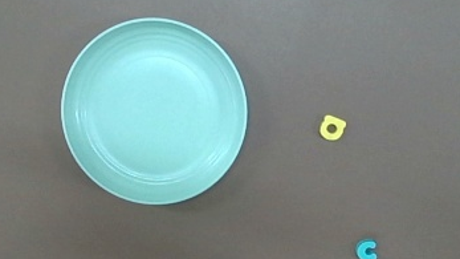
[request] Determine the physical width of the plate at (154, 98). Answer in centimetres. Just the number.
[reply] 19.7
[request] what depth is the plate at (154, 98) at
Answer in centimetres. Just the number.
[reply] 55.8
